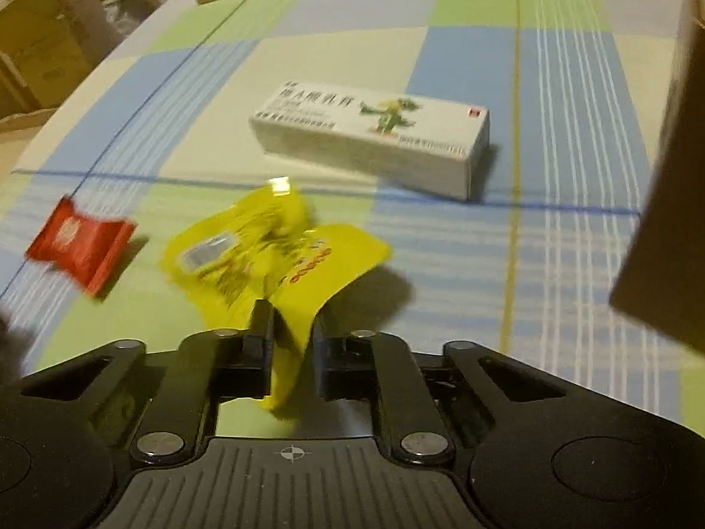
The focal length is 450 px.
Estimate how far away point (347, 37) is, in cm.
33.9
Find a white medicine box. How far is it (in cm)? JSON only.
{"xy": [370, 138], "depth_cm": 21.1}
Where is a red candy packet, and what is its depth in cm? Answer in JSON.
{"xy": [79, 238], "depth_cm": 23.4}
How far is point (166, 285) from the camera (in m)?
0.221
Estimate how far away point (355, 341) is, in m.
0.095
